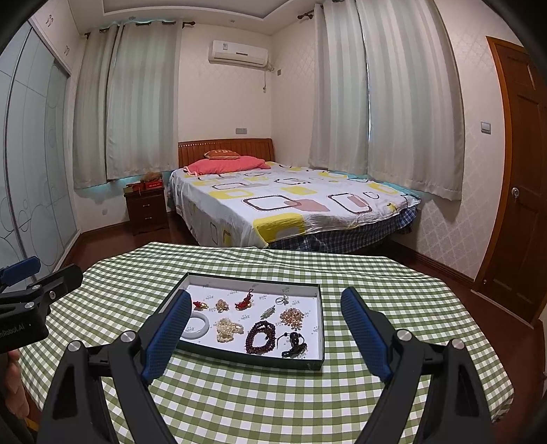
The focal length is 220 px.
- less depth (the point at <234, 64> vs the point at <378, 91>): the point at <378, 91>
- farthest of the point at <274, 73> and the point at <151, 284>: the point at <274, 73>
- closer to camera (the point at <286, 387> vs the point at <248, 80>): the point at <286, 387>
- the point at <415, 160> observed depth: 4.3 ft
